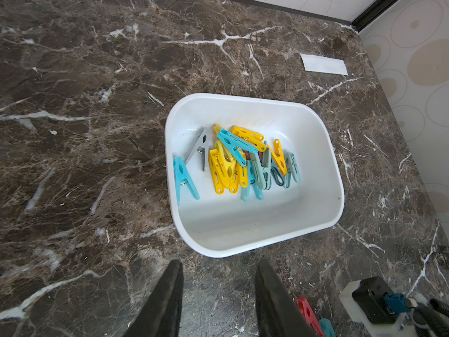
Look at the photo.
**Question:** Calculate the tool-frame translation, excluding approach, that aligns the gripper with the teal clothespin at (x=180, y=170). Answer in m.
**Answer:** left 0.047, then down 0.039

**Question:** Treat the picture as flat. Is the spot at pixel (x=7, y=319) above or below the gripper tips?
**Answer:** below

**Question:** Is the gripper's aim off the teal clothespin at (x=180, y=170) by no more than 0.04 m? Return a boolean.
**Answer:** false

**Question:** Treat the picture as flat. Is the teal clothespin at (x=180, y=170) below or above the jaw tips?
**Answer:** above

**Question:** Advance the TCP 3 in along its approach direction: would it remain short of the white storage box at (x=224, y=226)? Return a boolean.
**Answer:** true

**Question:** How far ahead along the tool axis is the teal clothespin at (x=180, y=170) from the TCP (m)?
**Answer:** 0.154

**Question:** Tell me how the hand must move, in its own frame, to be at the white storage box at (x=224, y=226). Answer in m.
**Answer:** right 0.008, then down 0.106, then forward 0.134

